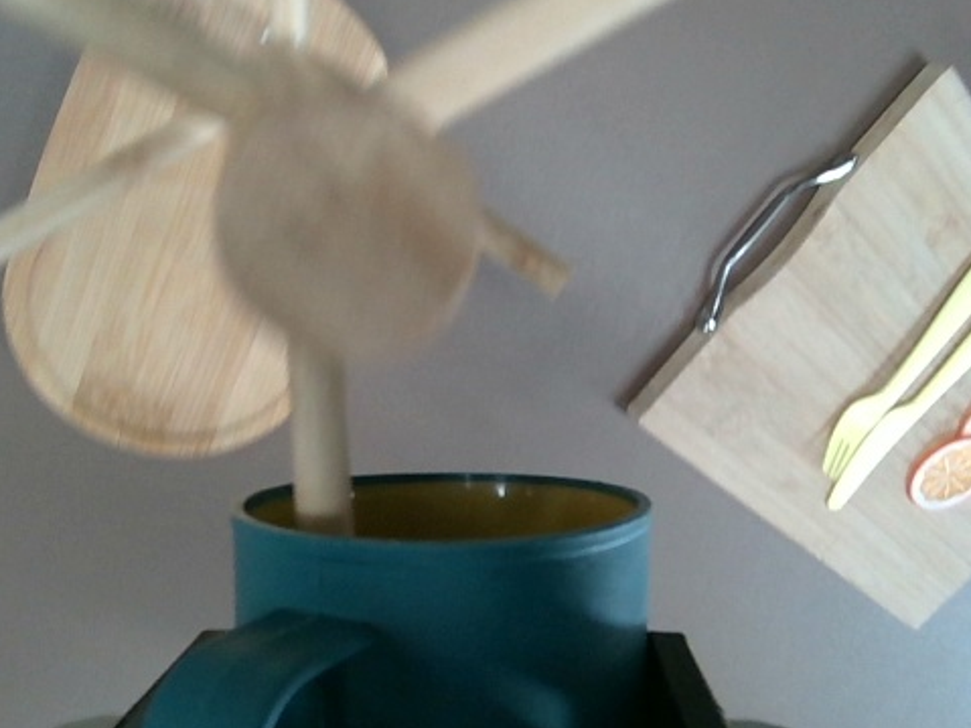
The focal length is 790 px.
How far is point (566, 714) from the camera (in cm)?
11.8
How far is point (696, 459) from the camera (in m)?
0.453
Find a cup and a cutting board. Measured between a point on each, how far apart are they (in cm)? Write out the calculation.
Cup: pixel (418, 698), depth ≈ 11.0 cm
Cutting board: pixel (749, 400), depth ≈ 44.5 cm
Difference in the image plane ≈ 16.0 cm
Depth difference = 44.5 - 11.0 = 33.5 cm
Total distance = sqrt(difference in the image plane^2 + depth difference^2) = sqrt(16.0^2 + 33.5^2) = 37.1 cm
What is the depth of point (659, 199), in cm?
39.5
